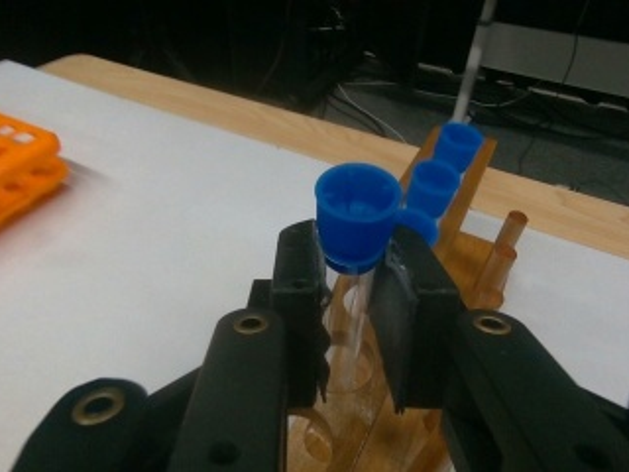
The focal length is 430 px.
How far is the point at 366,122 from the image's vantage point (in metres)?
1.712

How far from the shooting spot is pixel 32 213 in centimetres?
31.1

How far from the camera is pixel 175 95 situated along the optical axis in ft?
1.644

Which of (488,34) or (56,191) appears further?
(488,34)

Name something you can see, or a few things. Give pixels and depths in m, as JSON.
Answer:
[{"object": "blue-capped test tube", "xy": [358, 231], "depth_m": 0.071}]

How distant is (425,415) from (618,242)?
244 millimetres

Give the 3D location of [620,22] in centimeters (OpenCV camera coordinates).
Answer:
(104.4, -72.9, 147.5)

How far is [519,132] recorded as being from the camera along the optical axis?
164.4 centimetres

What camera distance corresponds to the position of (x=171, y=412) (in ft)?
0.205

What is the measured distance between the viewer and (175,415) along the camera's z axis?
6.3 centimetres

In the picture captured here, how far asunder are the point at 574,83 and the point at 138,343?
162.3cm

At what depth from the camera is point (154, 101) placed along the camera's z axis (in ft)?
1.602

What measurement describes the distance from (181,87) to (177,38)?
115.1 cm

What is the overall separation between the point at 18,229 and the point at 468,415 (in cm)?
33.2

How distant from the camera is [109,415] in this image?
5.4cm

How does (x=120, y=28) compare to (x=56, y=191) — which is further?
(x=120, y=28)

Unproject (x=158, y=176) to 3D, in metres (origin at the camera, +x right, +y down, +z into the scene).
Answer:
(-0.129, -0.050, 0.350)

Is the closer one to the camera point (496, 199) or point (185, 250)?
point (185, 250)
